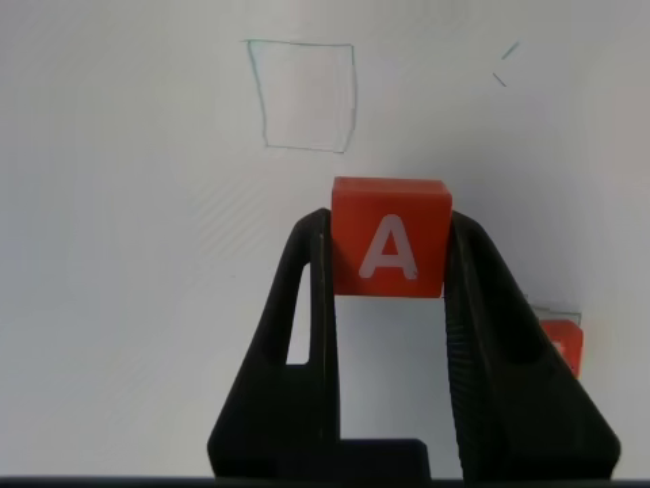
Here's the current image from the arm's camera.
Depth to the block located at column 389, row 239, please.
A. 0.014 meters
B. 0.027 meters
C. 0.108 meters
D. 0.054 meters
C
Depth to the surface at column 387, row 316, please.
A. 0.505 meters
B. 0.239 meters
B
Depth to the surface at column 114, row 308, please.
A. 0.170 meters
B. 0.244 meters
B
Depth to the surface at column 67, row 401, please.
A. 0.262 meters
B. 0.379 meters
A
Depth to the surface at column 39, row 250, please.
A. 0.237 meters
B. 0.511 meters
A
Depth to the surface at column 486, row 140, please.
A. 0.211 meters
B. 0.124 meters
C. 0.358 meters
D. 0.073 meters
A
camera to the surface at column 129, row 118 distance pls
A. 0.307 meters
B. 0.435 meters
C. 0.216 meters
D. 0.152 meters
C
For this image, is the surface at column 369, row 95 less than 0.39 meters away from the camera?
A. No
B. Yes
B
